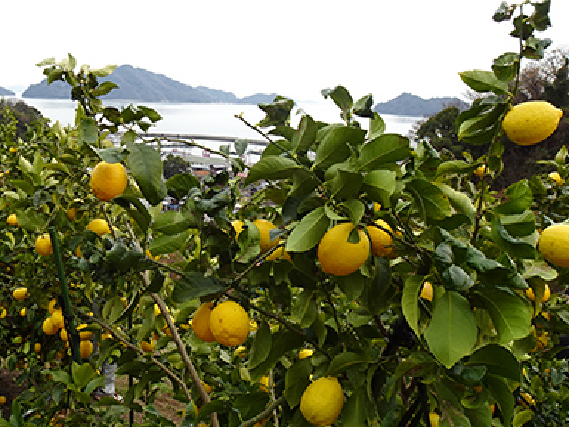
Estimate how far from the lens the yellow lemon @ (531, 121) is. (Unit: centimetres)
79.2 centimetres.
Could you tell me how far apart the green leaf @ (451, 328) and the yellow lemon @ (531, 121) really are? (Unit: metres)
0.343 metres.
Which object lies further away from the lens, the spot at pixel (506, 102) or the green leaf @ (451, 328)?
The spot at pixel (506, 102).
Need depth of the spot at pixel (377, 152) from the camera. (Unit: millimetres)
726 millimetres.
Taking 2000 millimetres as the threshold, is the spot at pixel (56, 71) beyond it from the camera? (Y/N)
N.
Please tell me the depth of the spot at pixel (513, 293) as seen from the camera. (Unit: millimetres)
674 millimetres.
